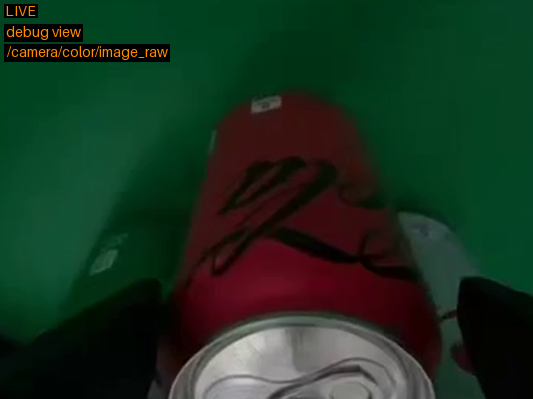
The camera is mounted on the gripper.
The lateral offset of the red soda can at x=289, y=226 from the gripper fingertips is 0.4 cm to the left.
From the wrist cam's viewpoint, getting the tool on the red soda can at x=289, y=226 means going up.
